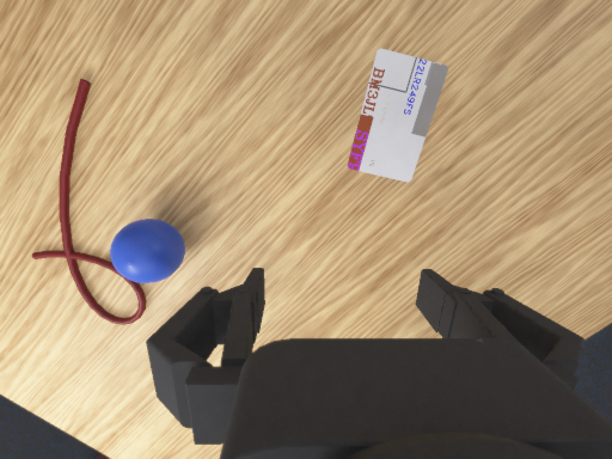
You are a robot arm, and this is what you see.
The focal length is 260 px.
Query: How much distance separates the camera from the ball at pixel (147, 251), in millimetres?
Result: 183 millimetres
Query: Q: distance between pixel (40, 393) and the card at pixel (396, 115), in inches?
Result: 17.7 inches
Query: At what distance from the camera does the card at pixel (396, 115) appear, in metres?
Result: 0.199 metres
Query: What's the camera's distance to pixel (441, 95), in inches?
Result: 7.7 inches
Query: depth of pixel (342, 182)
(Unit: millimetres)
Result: 214 millimetres
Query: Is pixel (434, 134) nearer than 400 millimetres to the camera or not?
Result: yes
